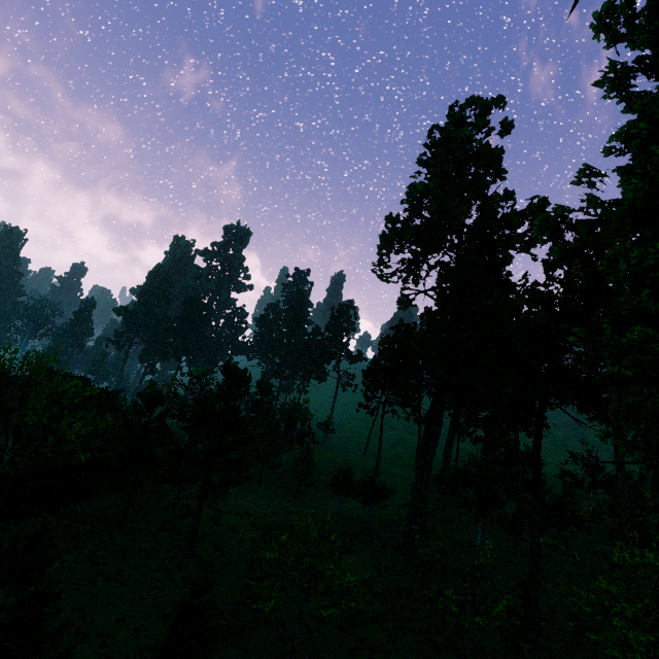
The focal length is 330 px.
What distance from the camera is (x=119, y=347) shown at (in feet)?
262

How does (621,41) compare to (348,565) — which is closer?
(621,41)

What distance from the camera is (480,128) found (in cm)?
4334

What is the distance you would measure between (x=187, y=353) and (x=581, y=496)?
85497 mm

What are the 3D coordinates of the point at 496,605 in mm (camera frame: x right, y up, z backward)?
(11339, -18735, -22328)

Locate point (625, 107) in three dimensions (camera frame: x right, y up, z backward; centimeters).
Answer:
(1023, 767, -1139)

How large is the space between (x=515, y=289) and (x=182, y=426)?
94.1ft

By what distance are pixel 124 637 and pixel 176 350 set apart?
225 ft

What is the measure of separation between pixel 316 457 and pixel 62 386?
1709 inches

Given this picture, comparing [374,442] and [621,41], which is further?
[374,442]

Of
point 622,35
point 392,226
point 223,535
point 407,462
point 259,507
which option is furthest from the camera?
point 407,462

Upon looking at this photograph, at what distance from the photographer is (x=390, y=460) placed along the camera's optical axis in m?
64.4

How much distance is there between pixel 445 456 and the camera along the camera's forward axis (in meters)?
46.2

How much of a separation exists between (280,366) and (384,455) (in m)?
31.1

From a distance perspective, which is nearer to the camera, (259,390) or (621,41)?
(621,41)

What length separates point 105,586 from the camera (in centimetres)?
1580

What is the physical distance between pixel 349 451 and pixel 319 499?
22648mm

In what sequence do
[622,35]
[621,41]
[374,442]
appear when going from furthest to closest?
[374,442] → [622,35] → [621,41]

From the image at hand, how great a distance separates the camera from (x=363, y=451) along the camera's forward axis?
64.4 metres

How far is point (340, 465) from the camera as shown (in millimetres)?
51375

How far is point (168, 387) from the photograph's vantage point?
155 feet

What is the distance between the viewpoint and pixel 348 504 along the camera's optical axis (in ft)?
132

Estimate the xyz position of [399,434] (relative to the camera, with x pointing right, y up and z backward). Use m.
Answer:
(16.45, -24.74, -78.00)
